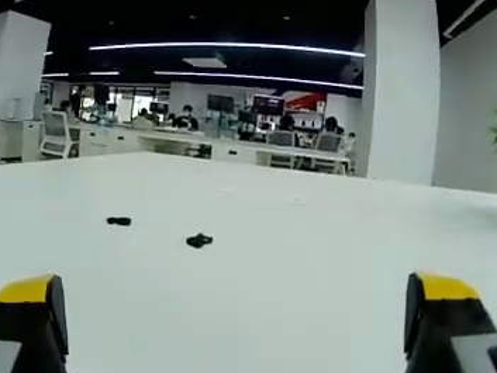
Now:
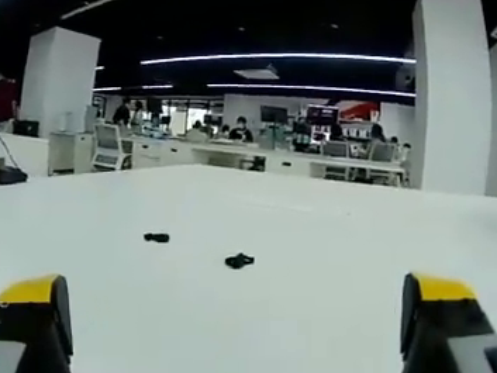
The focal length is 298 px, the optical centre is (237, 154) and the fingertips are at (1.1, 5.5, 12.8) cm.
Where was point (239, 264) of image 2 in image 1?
[199, 244]
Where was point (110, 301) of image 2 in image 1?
[87, 283]
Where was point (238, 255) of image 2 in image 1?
[198, 235]
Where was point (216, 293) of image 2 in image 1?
[185, 278]
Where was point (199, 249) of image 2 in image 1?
[162, 233]
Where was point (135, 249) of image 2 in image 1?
[101, 234]
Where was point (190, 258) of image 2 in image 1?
[155, 242]
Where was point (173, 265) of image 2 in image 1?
[140, 250]
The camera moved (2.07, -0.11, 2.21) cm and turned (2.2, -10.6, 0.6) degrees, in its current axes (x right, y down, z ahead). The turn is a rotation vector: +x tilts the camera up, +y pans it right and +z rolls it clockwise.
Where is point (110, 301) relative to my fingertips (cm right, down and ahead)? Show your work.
Same point in image 1: (87, 283)
Lens distortion: large, but it has little effect on this depth
Corrected for the turn = (87, 283) rotated by (-2.2, 10.6, -0.6) degrees = (150, 288)
Disparity in x = 150 - 110 = 40 px
Pixels from centre = 150 - 237 = -87 px
Depth = (focal length · move right - pixels from centre · move ahead) / disparity = (298 · 2.07 - (-87) · 2.21) / 40 = (616.86 - (-192.27)) / 40 = 809.13 / 40 = 20.2 cm
Right of the camera ≈ -10.2 cm
Down from the camera ≈ 11.9 cm
From the fingertips = (right, down, depth) - fingertips = (-10.2, 11.9, 20.2) - (1.1, 5.5, 12.8) = (-11.3, 6.4, 7.4) cm
Between the fingers? no
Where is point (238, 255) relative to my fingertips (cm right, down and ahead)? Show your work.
Same point in image 1: (198, 235)
Lens distortion: too large to triangulate
Depth by eye ≈ 34.8 cm
Right of the camera ≈ 0.2 cm
Down from the camera ≈ 12.3 cm
From the fingertips = (right, down, depth) - fingertips = (0.2, 12.3, 34.8) - (1.1, 5.5, 12.8) = (-0.9, 6.8, 22.0) cm
Between the fingers? no
